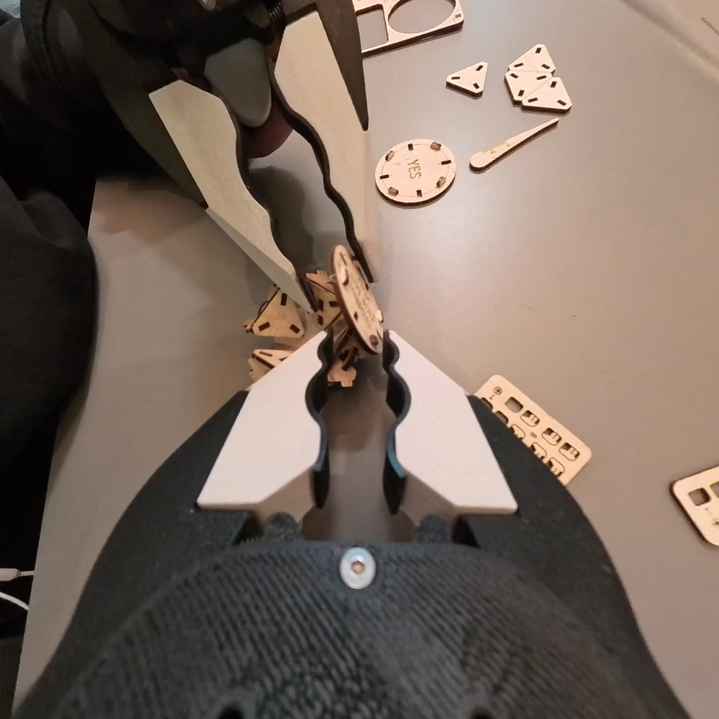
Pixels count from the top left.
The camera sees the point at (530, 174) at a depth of 7.4in.
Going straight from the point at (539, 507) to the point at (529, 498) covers 0.1in.
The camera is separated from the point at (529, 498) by 2.5in.
